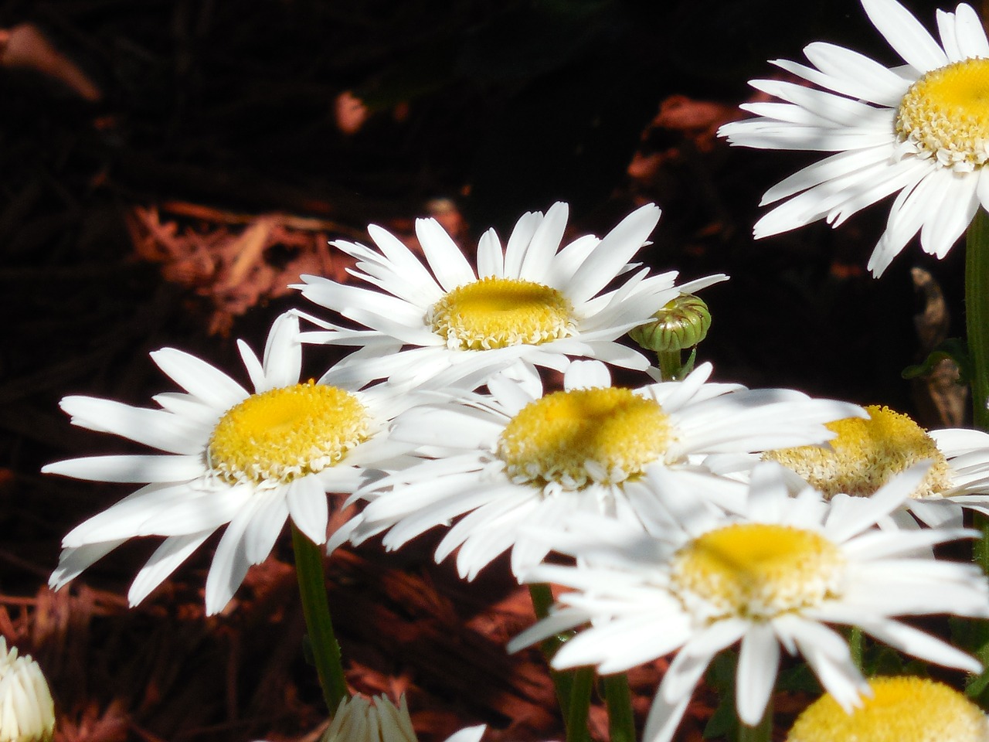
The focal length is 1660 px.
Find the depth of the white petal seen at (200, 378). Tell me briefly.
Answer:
It's 26.5 centimeters away.
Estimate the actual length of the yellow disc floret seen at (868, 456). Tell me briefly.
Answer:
Maybe 2.7 centimeters.
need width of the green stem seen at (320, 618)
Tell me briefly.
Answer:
Probably around 0.3 centimeters.
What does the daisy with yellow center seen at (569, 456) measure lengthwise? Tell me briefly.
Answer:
close to 6.8 centimeters
